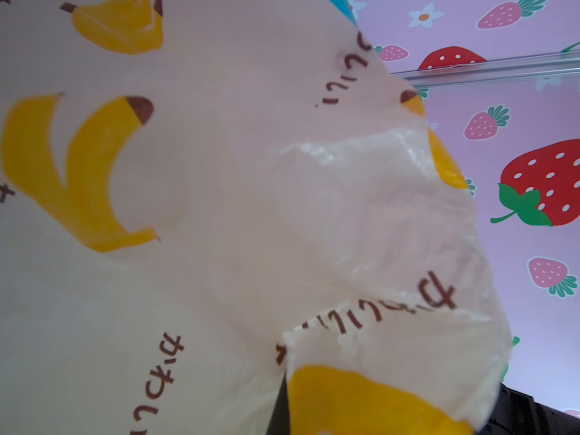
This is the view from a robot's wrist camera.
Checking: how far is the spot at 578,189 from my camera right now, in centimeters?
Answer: 53.9 cm
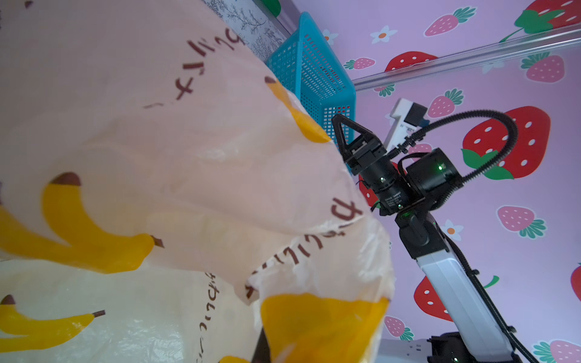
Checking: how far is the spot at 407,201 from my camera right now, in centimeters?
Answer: 37.0 cm
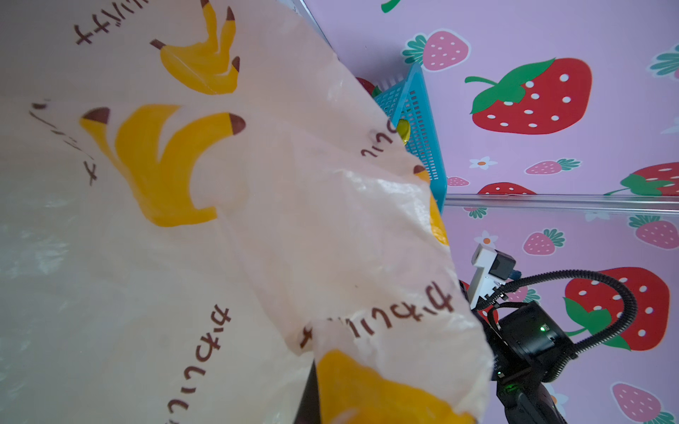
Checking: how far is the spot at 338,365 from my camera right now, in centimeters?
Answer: 7.8 cm
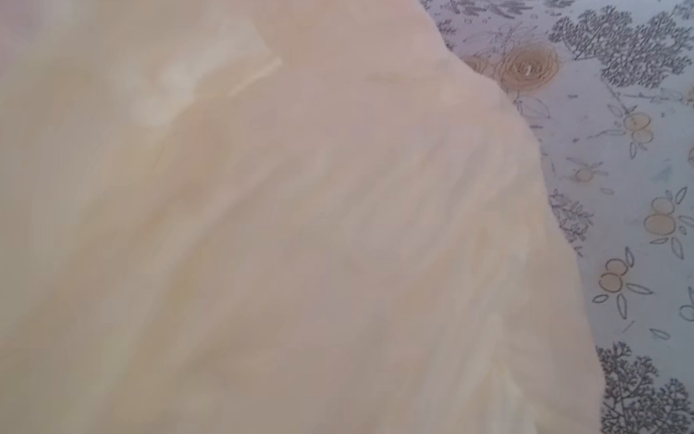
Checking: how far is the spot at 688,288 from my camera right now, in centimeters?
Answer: 23.6 cm
